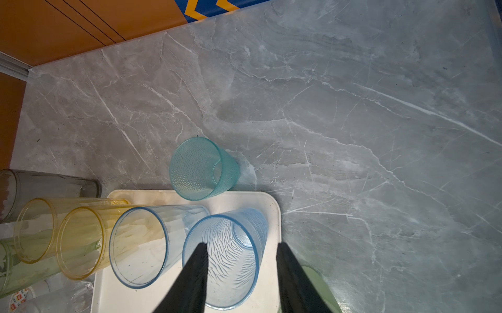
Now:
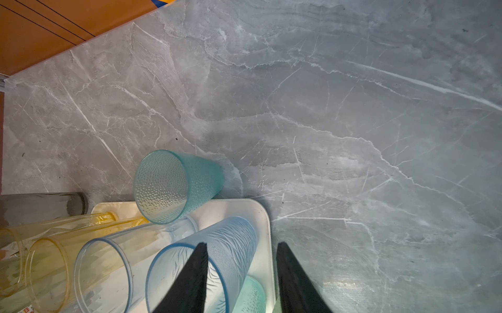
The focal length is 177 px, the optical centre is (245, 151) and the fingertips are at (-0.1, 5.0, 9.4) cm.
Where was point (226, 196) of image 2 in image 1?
[240, 189]
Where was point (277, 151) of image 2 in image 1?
[289, 152]
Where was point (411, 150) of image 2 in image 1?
[403, 159]
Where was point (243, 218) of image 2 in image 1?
[255, 209]
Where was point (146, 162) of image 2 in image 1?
[183, 147]
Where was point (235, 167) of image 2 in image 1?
[251, 164]
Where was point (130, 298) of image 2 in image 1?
[165, 260]
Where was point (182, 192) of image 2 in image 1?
[215, 176]
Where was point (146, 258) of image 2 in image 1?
[179, 229]
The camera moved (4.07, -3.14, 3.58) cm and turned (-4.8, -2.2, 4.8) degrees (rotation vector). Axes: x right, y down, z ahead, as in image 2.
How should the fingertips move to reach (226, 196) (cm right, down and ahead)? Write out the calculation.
In image 1: (240, 189)
Lens distortion: small
Corrected for the turn = (240, 189) rotated by (4.8, 2.2, -4.8) degrees = (249, 174)
Parallax in x = 249 - 226 = 23 px
Pixels from centre = 249 - 245 = 4 px
Depth = (focal length × move right - pixels from centre × move ahead) / parallax = (177 × 4.07 - 4 × 3.58) / 23 = (720.39 - 14.32) / 23 = 706.07 / 23 = 30.7 cm
Right of the camera ≈ -3.3 cm
Down from the camera ≈ 7.4 cm
From the fingertips = (right, down, depth) - fingertips = (-3.3, 7.4, 30.7) - (-0.1, 5.0, 9.4) = (-3.2, 2.4, 21.3) cm
If I closed now, would that point be between the fingertips? no
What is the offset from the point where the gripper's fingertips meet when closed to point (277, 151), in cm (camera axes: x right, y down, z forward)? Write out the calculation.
In image 1: (289, 152)
Lens distortion: small
Corrected for the turn = (289, 152) rotated by (4.8, 2.2, -4.8) degrees = (296, 133)
Parallax in x = 296 - 277 = 19 px
Pixels from centre = 296 - 245 = 51 px
Depth = (focal length × move right - pixels from centre × move ahead) / parallax = (177 × 4.07 - 51 × 3.58) / 19 = (720.39 - 182.58) / 19 = 537.81 / 19 = 28.3 cm
Right of the camera = (x - centre x) × depth / focal length = (277 - 245) × 28.3 / 177 = 5.1 cm
Down from the camera = (y - centre y) × depth / focal length = (151 - 151) × 28.3 / 177 = 0.0 cm
From the fingertips = (right, down, depth) - fingertips = (5.1, 0.0, 28.3) - (-0.1, 5.0, 9.4) = (5.2, -5.0, 18.9) cm
If I closed now, would that point be between the fingertips? no
